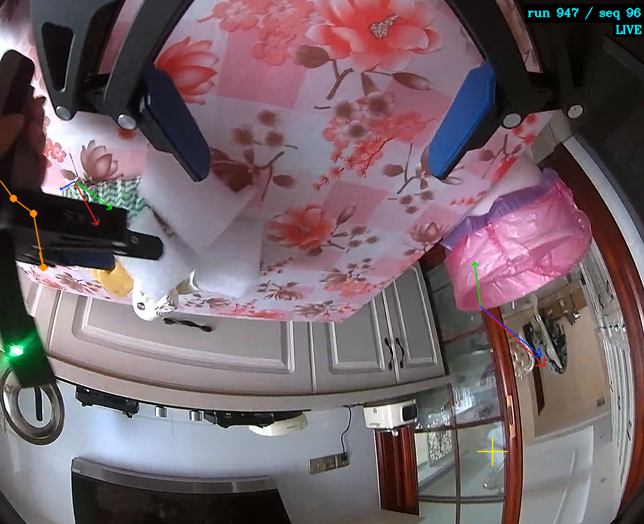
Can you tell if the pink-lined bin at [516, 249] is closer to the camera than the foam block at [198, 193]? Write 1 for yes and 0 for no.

0

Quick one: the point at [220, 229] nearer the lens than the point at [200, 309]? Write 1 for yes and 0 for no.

1

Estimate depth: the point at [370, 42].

approximately 123 mm

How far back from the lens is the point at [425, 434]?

approximately 1255 mm

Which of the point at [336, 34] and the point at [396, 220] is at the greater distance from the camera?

the point at [396, 220]

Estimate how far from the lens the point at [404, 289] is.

approximately 1220 mm

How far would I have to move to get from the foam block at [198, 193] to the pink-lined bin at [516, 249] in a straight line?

approximately 316 mm

